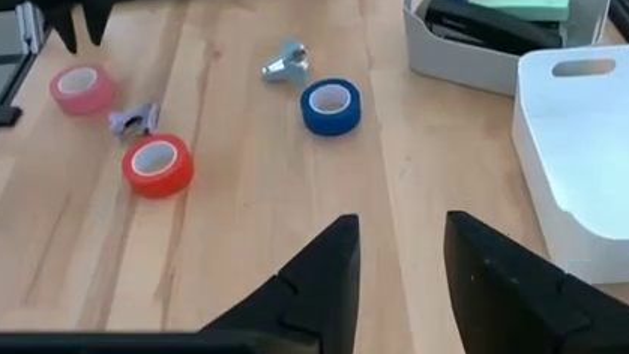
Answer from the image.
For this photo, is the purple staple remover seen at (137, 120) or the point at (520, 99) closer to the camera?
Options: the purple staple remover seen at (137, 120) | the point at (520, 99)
the point at (520, 99)
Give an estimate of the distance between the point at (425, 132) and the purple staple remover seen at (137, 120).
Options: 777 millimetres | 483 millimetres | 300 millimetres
300 millimetres
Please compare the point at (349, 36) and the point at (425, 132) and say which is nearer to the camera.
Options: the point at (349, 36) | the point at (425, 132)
the point at (425, 132)
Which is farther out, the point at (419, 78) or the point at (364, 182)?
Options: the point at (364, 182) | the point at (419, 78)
the point at (419, 78)
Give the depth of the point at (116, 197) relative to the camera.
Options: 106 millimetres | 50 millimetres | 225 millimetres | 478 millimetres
478 millimetres
